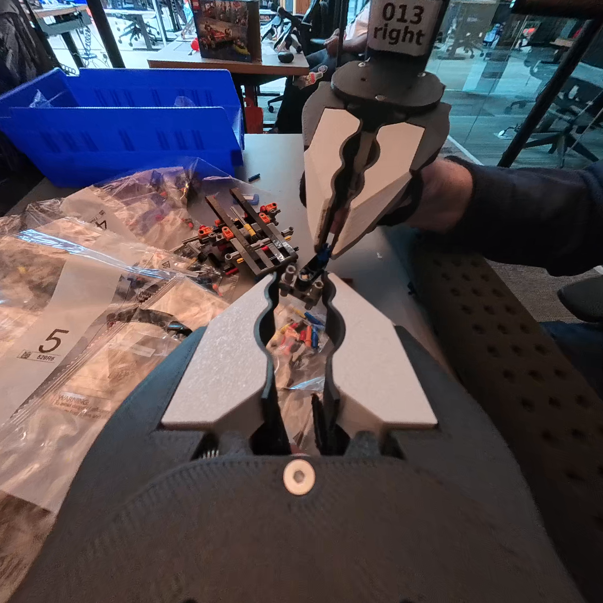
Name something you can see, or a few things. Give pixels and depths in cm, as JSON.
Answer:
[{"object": "small blue lego pin", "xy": [323, 254], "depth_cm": 13.1}, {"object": "blue plastic bin", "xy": [124, 130], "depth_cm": 33.0}, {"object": "pale tabletop", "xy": [277, 153], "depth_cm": 48.6}]

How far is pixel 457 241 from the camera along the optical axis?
11.33 inches

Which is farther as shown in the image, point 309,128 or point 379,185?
point 309,128

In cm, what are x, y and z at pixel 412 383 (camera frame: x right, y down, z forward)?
(3.2, 2.3, 7.2)

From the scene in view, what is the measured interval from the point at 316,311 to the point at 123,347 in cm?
16.7

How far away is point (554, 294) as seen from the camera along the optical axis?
50.12 inches

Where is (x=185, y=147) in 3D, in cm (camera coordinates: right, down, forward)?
(-16.4, -21.7, 35.7)

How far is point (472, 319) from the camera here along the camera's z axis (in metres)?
0.229

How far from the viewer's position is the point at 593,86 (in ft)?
6.352

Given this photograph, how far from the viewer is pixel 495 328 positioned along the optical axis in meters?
0.226

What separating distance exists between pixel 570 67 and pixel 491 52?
4408mm

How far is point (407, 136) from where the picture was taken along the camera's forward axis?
148 mm

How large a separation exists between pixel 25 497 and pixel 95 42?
4.782m

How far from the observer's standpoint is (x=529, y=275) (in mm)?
1352

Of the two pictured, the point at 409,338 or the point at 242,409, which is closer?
the point at 242,409

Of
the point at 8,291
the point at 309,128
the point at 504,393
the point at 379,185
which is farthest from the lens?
the point at 8,291

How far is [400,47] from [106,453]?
10.04 inches

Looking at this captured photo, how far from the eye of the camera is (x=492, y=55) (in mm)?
3240
